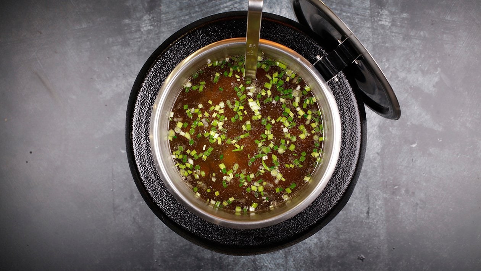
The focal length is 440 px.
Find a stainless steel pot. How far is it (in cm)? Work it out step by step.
Position in the image: (174, 174)
Endpoints: (151, 124), (340, 143)
Span in pixels = sqrt((340 - 151)^2 + (143 - 124)^2) = 190 px
True span: about 26.5 cm
Depth = focal length * true span / span in pixels = 440 * 26.5 / 190 = 61.4 cm
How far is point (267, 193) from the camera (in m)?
0.641
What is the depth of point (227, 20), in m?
0.643
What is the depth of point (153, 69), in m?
0.637
